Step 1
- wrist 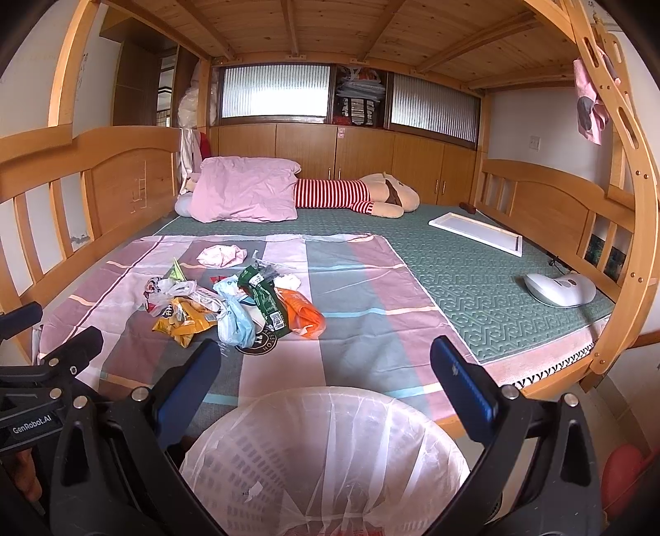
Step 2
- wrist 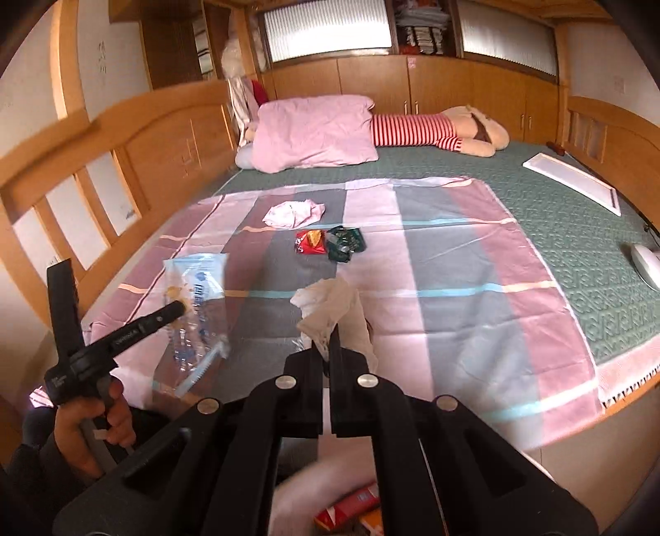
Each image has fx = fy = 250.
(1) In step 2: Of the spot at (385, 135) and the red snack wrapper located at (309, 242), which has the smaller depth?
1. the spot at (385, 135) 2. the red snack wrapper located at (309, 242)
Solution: 2
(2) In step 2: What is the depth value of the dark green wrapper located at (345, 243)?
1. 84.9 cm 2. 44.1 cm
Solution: 2
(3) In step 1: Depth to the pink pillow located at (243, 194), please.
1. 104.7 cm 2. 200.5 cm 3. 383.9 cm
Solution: 1
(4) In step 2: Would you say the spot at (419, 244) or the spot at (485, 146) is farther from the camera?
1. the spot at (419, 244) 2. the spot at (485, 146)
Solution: 2
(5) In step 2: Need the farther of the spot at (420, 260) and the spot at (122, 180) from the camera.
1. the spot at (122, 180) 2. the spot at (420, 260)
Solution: 1
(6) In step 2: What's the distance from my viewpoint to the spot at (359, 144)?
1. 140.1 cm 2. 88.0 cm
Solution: 2
